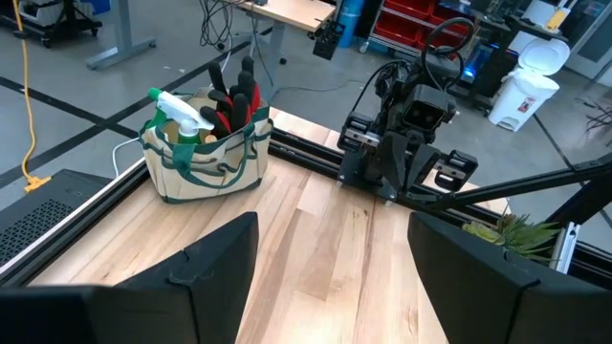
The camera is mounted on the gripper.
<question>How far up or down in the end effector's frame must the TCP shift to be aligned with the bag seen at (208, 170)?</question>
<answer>down: 8.9 cm</answer>
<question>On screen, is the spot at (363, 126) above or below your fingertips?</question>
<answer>above</answer>
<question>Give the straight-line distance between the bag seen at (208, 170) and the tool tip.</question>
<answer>36.3 cm</answer>
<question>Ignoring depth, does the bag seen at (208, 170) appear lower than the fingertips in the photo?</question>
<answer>no</answer>
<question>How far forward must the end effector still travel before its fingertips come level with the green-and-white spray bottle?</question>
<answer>32.8 cm</answer>
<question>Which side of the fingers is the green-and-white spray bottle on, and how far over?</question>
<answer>left: 19.0 cm</answer>
